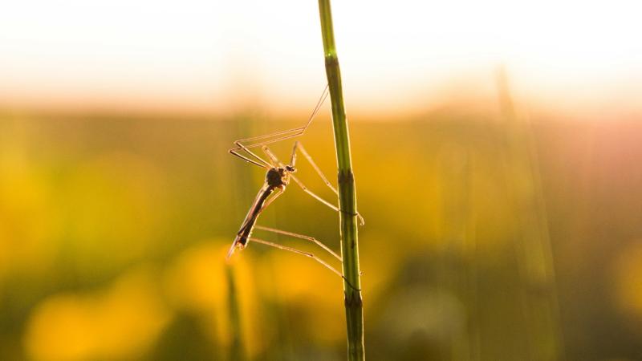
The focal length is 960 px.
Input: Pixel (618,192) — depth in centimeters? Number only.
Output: 21.4
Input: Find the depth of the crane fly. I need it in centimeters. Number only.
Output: 16.8
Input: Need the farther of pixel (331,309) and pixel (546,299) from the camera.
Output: pixel (331,309)
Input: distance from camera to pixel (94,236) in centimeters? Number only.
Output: 19.8
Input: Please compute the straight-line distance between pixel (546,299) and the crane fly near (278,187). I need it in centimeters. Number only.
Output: 5.1
